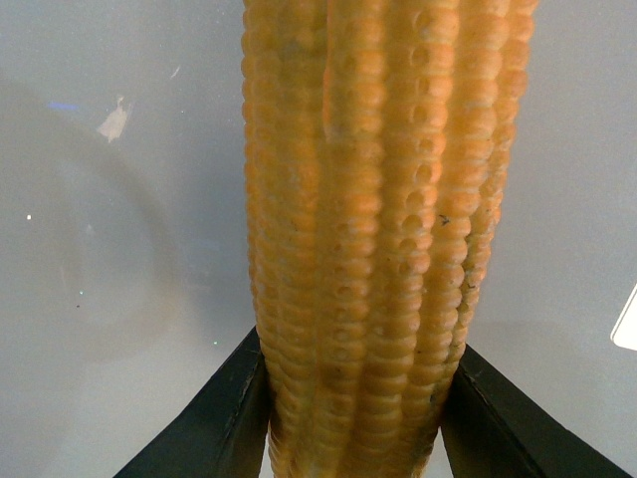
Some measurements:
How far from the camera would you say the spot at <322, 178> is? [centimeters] 6.1cm
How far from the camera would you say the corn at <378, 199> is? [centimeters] 6.0cm
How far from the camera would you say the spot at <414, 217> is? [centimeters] 6.1cm
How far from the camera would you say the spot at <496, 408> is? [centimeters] 6.9cm
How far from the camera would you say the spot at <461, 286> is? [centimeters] 6.7cm
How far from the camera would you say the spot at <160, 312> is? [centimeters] 13.5cm
